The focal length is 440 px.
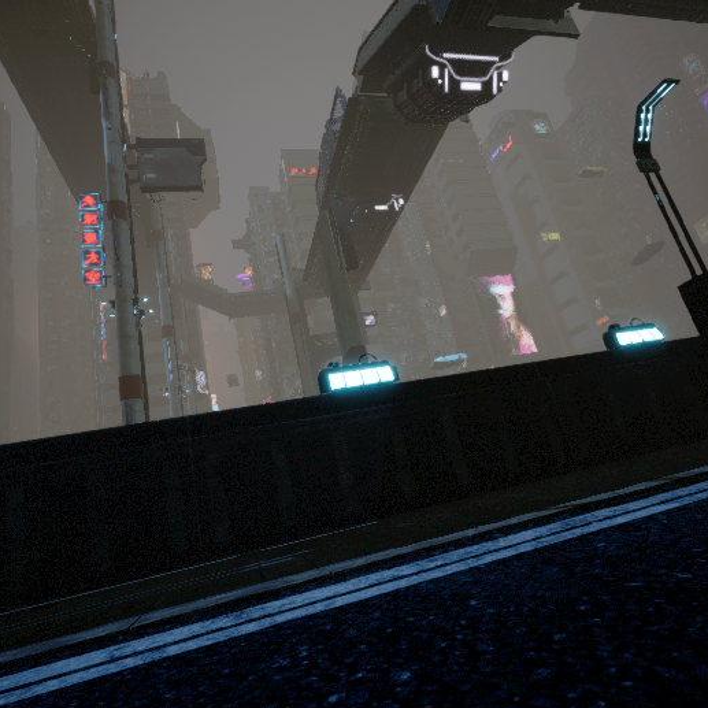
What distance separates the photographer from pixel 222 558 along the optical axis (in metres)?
5.66

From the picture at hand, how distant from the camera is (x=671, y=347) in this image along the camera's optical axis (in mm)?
8926

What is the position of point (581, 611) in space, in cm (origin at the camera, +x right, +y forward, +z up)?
(73, 141, -83)

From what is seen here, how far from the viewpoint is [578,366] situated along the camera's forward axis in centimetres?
822

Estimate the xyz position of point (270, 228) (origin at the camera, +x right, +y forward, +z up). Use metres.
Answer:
(-13.09, 68.66, 19.70)

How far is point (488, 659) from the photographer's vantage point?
121 centimetres

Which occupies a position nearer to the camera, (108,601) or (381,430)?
(108,601)

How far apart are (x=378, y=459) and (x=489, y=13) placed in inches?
577

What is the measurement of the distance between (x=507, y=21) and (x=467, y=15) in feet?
6.42

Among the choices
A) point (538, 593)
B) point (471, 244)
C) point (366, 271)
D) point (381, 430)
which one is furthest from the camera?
point (471, 244)

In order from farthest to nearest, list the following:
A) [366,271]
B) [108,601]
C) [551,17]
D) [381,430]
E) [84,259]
[366,271] → [84,259] → [551,17] → [381,430] → [108,601]

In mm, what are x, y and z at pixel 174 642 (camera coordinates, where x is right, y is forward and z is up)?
(-867, 2079, -1394)

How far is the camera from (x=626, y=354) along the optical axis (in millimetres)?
8587

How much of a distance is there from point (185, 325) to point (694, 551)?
55.1 m

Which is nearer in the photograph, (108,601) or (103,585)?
(108,601)

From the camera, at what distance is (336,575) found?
2.92 m

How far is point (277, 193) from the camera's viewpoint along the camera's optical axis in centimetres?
7272

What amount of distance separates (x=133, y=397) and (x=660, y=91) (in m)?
19.6

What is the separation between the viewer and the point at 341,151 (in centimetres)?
2398

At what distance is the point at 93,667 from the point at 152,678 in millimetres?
557

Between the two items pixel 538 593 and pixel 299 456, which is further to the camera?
pixel 299 456

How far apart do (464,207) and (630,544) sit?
79.6m

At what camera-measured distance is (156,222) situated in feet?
126
